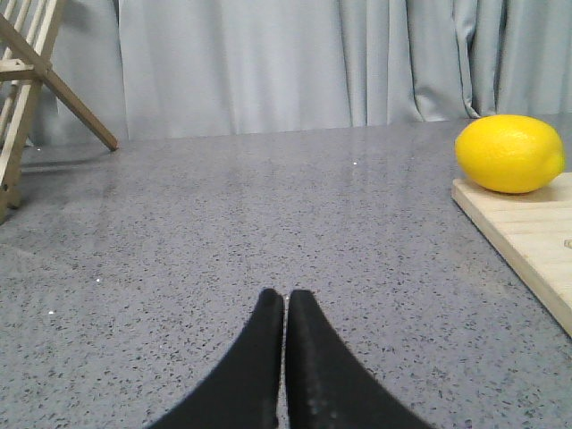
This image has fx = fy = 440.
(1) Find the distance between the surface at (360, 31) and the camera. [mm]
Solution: Depth: 690 millimetres.
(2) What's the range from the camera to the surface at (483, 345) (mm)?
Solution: About 237 millimetres.
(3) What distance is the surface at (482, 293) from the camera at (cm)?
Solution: 28 centimetres or so.
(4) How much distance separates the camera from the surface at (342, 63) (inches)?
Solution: Roughly 28 inches from the viewpoint.
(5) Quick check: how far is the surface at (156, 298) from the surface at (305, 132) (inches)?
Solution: Around 18 inches, point to point.
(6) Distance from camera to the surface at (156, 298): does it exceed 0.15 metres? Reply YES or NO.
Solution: YES
